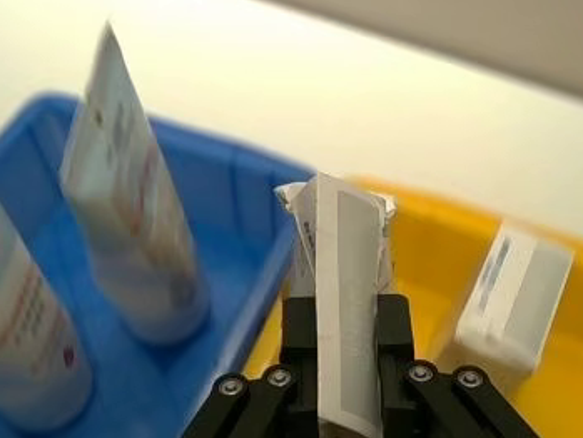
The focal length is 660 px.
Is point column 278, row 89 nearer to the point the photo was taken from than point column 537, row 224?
No

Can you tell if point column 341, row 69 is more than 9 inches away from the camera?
Yes

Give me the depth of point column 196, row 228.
15 inches

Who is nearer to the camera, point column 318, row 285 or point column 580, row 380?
Point column 318, row 285

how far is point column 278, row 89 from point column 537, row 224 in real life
8 inches

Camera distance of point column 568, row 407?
13 inches

